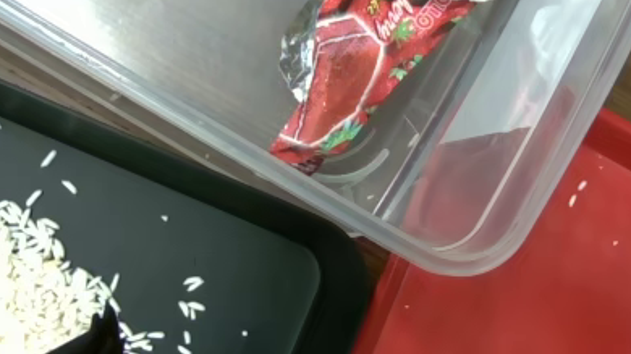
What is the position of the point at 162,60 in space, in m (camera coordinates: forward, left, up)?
(0.216, 0.060, 0.046)

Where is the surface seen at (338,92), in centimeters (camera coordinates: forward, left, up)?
(21.0, -1.0, 3.4)

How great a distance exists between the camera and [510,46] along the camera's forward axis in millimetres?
193

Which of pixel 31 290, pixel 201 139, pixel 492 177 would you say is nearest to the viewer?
pixel 201 139

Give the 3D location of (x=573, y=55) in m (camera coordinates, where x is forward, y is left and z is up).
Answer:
(0.144, -0.075, 0.035)

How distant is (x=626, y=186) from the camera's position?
0.799 feet

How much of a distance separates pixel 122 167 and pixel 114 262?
36 mm

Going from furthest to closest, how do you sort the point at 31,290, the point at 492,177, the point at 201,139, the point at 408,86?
the point at 408,86 > the point at 31,290 > the point at 492,177 > the point at 201,139

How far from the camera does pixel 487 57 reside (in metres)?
0.209

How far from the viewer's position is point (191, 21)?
8.61 inches

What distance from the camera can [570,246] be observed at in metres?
0.236

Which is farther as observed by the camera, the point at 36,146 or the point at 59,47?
the point at 36,146

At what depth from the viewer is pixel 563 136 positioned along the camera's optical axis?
12.5cm

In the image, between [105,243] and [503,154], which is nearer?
[503,154]

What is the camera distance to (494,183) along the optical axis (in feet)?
0.465

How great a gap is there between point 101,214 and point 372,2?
136 millimetres

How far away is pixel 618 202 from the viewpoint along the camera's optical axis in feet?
0.795

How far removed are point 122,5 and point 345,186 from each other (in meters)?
0.114

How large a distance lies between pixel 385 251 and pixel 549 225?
0.082 m

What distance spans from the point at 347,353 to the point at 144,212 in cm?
9.5

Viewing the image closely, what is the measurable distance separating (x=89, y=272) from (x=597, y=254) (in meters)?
0.221

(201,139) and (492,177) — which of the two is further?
(492,177)

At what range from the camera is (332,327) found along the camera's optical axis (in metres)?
0.210
